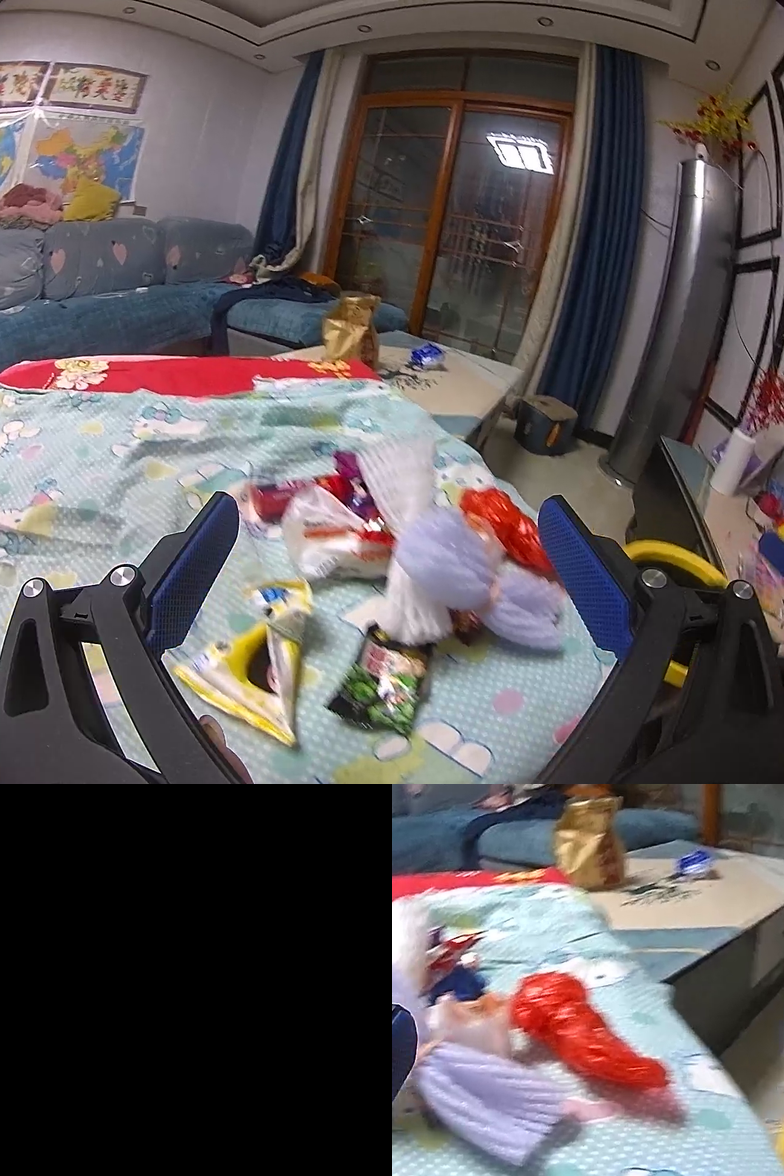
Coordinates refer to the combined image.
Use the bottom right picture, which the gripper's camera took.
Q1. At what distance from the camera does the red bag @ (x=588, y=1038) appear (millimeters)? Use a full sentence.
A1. The z-distance from the camera to the red bag @ (x=588, y=1038) is 301 millimeters.

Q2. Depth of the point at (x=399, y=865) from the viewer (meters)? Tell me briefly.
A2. The point at (x=399, y=865) sits 2.054 meters from the camera.

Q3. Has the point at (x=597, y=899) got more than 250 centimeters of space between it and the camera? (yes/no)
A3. No.

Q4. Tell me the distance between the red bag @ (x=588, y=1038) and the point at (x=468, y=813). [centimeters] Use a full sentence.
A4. The vector from the red bag @ (x=588, y=1038) to the point at (x=468, y=813) has a length of 255.0 centimeters.

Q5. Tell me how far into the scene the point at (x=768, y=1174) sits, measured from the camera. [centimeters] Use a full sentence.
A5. The range from the camera to the point at (x=768, y=1174) is 24.9 centimeters.

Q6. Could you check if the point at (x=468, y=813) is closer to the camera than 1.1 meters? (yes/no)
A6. No.

